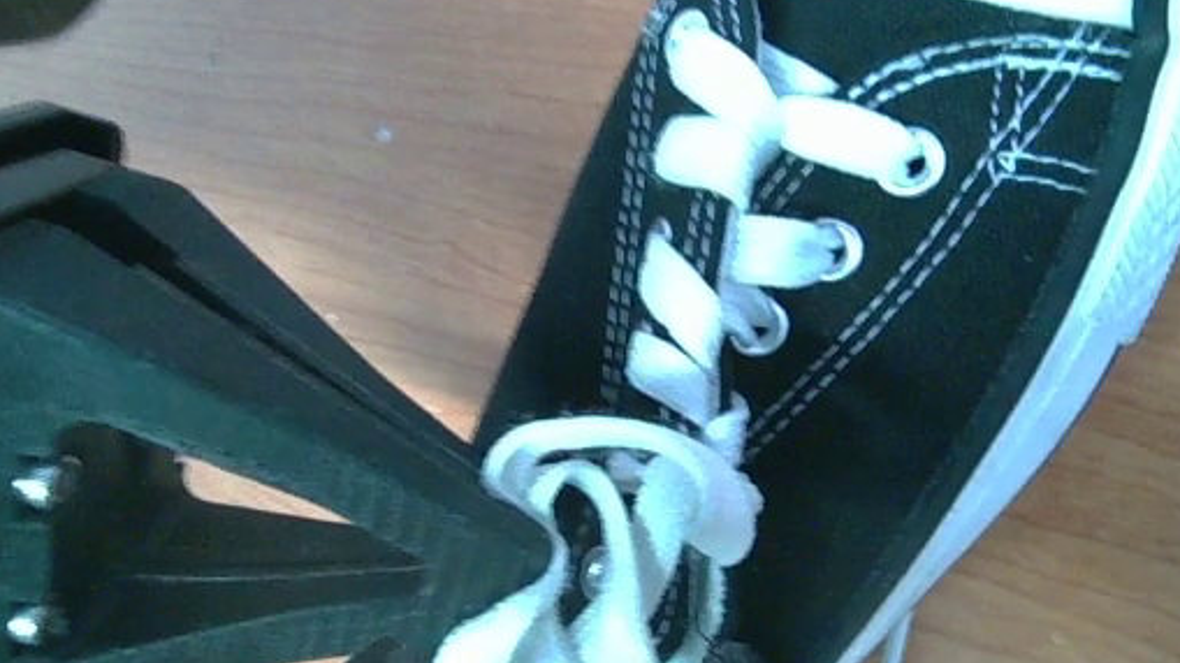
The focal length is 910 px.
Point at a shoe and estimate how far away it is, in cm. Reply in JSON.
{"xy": [891, 181], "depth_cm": 12.8}
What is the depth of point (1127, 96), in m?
0.12
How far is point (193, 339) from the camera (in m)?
0.11
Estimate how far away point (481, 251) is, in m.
0.21
